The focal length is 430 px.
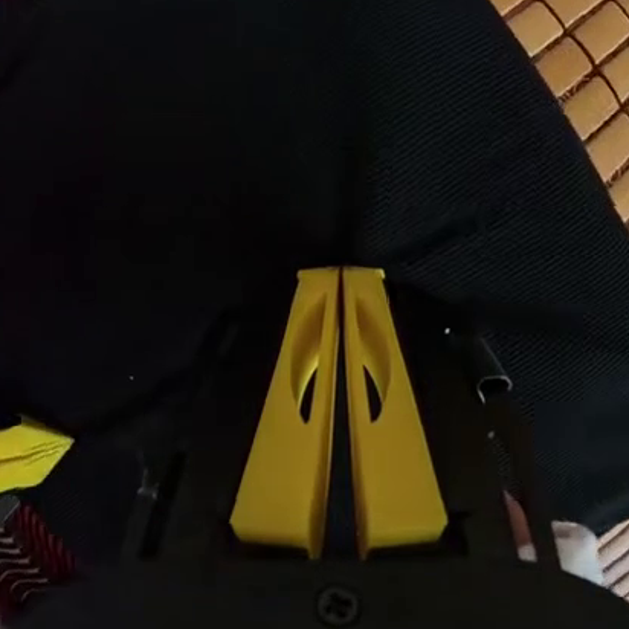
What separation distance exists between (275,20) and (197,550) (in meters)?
0.12

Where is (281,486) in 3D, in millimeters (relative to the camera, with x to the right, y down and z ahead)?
(-6, 28, 68)

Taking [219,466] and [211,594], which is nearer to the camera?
[211,594]

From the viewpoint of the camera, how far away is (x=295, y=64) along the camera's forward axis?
0.10m

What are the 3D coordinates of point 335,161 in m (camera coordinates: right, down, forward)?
(0.005, -0.041, 0.110)

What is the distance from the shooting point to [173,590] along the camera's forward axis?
0.05 m

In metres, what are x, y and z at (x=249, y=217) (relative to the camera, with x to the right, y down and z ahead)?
(-0.018, -0.027, 0.116)

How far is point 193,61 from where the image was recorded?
106 millimetres

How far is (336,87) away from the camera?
10.5cm

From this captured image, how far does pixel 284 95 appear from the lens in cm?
10.7

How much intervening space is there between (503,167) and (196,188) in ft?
0.28

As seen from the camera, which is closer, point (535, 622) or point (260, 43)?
point (535, 622)

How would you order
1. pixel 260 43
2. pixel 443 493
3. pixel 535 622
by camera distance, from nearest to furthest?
pixel 535 622 < pixel 443 493 < pixel 260 43

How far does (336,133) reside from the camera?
4.25 inches

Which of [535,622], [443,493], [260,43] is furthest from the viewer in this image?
[260,43]

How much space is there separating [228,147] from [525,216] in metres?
0.09

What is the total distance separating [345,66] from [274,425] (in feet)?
0.30

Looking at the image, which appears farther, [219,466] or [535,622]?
[219,466]

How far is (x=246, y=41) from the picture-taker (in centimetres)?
10.4

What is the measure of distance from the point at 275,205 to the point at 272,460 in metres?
0.07

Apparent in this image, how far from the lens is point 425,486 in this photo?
0.215 ft

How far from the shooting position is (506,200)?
10.9 cm

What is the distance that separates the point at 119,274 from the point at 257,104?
6.5 centimetres
